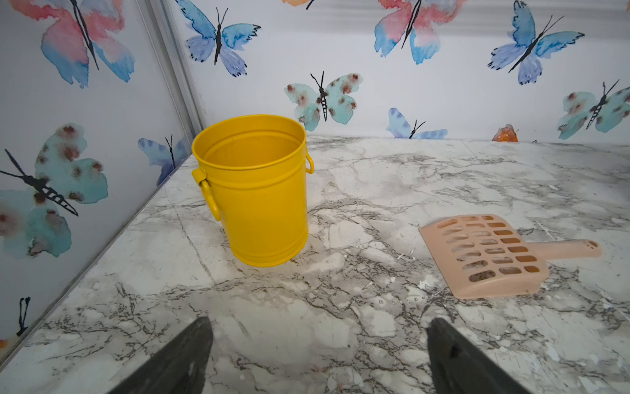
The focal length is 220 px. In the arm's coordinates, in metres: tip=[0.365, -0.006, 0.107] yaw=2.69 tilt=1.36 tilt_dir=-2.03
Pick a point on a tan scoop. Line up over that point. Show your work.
Tan scoop: at (489, 263)
Spot straight below the gripper: (315, 393)
Gap right in the picture ≈ 0.167 m
Gap up in the picture ≈ 0.087 m
Picture right, in the arm's axes = (cos(yaw), sin(yaw)) = (cos(2.69), sin(2.69)) = (-0.900, 0.436)
Picture up, in the arm's axes = (-sin(yaw), cos(yaw)) = (-0.436, -0.900)
Move = gap right × picture right + gap up × picture up = 0.167 × (-0.900, 0.436) + 0.087 × (-0.436, -0.900) = (-0.188, -0.005) m
Goal = tip + move = (0.365, -0.006) + (-0.188, -0.005) = (0.177, -0.011) m
Length of the move = √((-0.188)² + (-0.005)²) = 0.188 m
Already lined up (within 0.02 m)? 0.188 ≥ 0.02, so no
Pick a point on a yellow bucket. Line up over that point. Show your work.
Yellow bucket: at (250, 152)
Spot straight below the gripper: (315, 393)
Gap right in the picture ≈ -0.071 m
Gap up in the picture ≈ 0.171 m
Picture right, in the arm's axes = (cos(yaw), sin(yaw)) = (cos(2.69), sin(2.69)) = (-0.900, 0.436)
Picture up, in the arm's axes = (-sin(yaw), cos(yaw)) = (-0.436, -0.900)
Move = gap right × picture right + gap up × picture up = -0.071 × (-0.900, 0.436) + 0.171 × (-0.436, -0.900) = (-0.011, -0.185) m
Goal = tip + move = (0.365, -0.006) + (-0.011, -0.185) = (0.354, -0.191) m
Length of the move = √((-0.011)² + (-0.185)²) = 0.185 m
Already lined up (within 0.02 m)? 0.185 ≥ 0.02, so no
